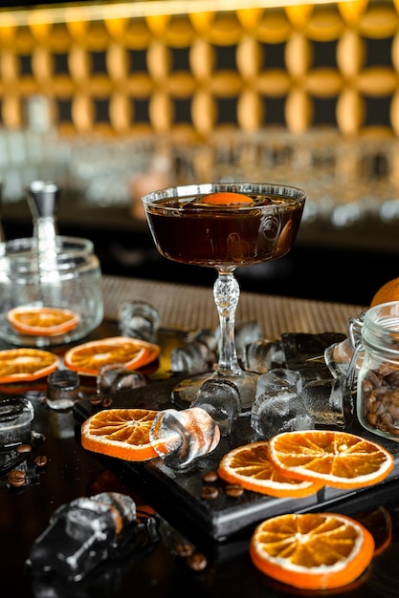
### Camera-wise, the cocktail glass stem at x=227, y=321 or the dried orange slice at x=330, y=458, which is closer?
The dried orange slice

### distance from camera to the coupe cocktail glass at x=223, y=253? (in cm)
Roughly 68.9 centimetres

### Measure how far the cocktail glass stem at x=227, y=321 and the coupe cocktail glass at x=223, y=253 are from each other. (in cm)
Roughly 5.0 centimetres

### Estimate how far from the lens point x=254, y=366 is. (in cm)
Roughly 76.2 centimetres

### distance from camera to point x=38, y=203? (in cm)
Roughly 93.2 centimetres

### camera to point x=107, y=476 longer than camera to point x=130, y=331? (yes/no)
No

### What is the true 3D distance from the dried orange slice at x=330, y=458 to point x=38, y=203? (in cm)
Roughly 42.3 centimetres

